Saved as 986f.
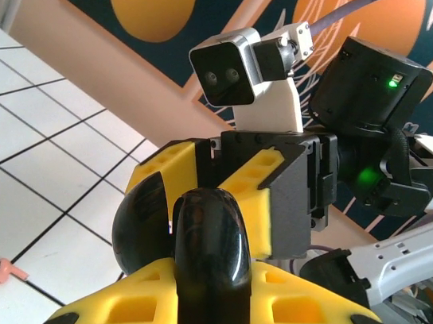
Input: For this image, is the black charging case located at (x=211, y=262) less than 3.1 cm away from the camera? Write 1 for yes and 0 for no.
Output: 0
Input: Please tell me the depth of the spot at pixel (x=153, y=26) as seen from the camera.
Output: Roughly 64.1 cm.
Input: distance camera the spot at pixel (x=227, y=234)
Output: Roughly 7.7 cm.
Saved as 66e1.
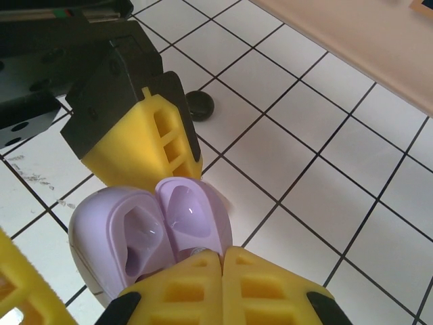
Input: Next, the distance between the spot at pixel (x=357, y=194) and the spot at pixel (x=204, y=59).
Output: Roughly 31.5 cm.
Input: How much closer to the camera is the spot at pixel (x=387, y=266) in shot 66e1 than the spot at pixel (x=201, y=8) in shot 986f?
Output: 29.0 cm.
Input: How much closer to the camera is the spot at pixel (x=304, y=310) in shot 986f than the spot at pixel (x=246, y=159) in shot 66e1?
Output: 30.1 cm.
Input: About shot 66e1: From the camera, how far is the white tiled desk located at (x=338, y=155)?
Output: Roughly 38.8 cm.
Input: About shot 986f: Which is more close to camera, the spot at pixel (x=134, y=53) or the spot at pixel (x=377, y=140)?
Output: The spot at pixel (x=377, y=140).
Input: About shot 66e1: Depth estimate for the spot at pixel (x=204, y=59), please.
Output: Roughly 44.5 cm.
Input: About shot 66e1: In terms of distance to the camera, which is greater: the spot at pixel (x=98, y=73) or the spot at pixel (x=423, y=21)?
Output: The spot at pixel (x=423, y=21).
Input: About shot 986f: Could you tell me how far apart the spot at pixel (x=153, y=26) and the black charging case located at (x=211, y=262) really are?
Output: Roughly 65.6 cm.
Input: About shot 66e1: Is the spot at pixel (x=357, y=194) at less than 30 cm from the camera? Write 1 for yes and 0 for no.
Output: 0
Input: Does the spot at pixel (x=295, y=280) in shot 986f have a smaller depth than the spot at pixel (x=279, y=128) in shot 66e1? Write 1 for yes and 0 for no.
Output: 1
